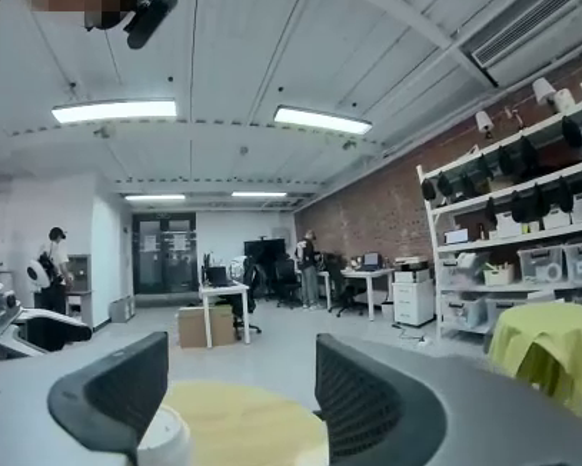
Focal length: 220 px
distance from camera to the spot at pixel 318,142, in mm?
3450 millimetres

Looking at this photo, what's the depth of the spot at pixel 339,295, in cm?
390.9 centimetres

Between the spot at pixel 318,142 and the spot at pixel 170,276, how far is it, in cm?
464.2 centimetres

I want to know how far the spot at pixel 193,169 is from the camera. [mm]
3722 millimetres

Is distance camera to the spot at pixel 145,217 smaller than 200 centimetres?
no

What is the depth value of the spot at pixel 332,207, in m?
5.171 metres

